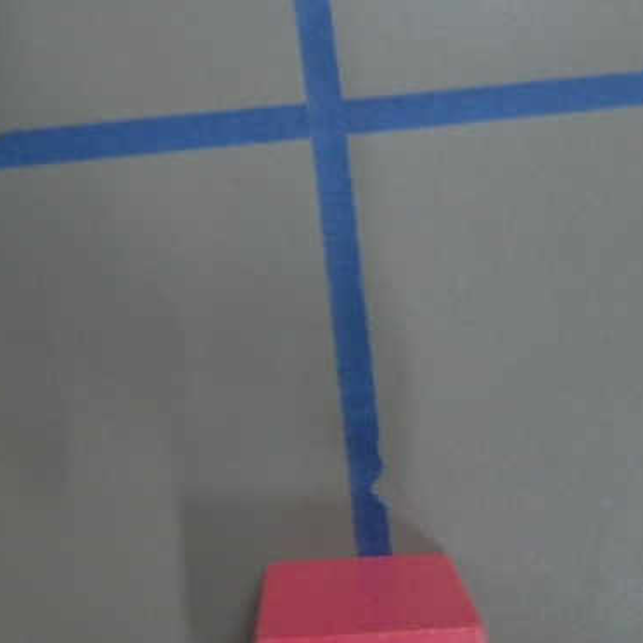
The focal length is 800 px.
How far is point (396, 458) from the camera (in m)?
0.227
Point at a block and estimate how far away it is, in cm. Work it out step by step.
Position in the image: (348, 636)
Edge pixels: (260, 615), (477, 615)
Size in pixels = 477 - 260 = 217 px
Real size ≈ 5.1 cm
Depth = focal length × real size / size in pixels = 800 × 5.1 / 217 = 18.8 cm
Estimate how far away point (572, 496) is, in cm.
23.0
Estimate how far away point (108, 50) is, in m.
0.225
